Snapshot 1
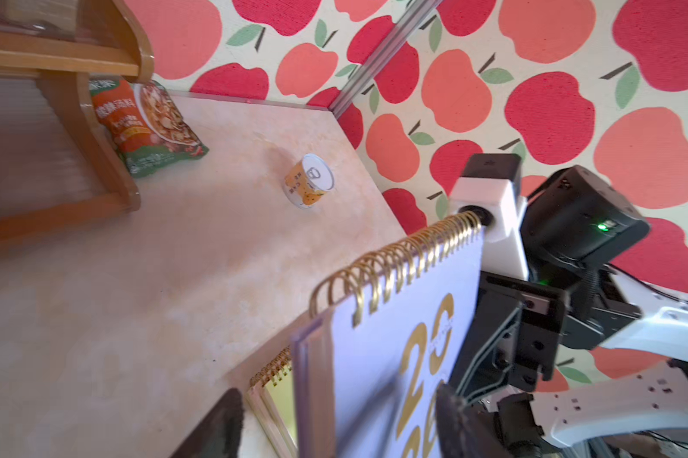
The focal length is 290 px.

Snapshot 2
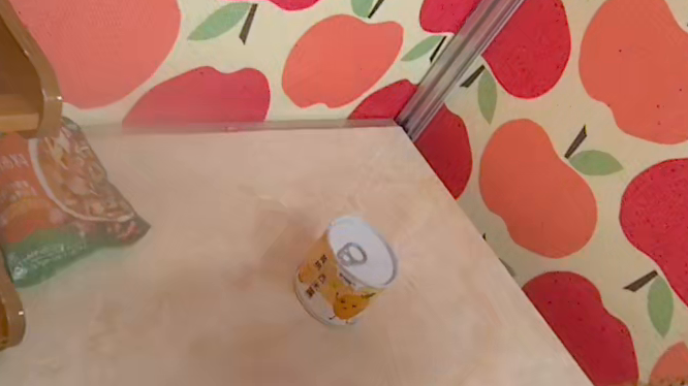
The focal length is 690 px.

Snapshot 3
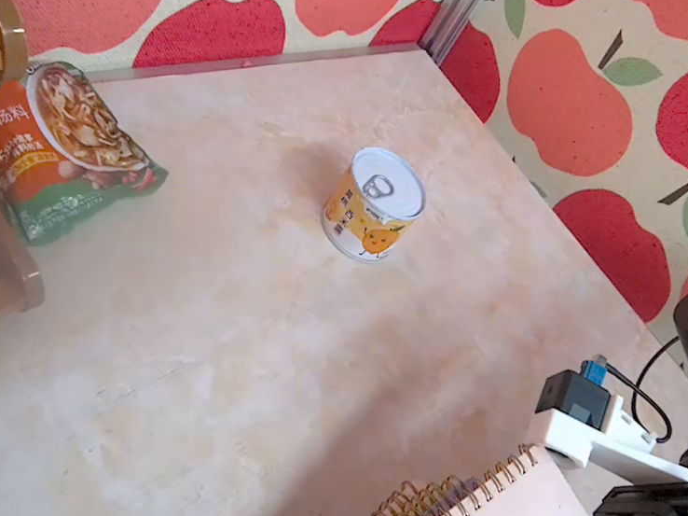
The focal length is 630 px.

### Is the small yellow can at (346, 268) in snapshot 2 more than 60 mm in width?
yes

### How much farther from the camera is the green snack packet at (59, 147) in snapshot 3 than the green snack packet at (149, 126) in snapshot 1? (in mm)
67 mm

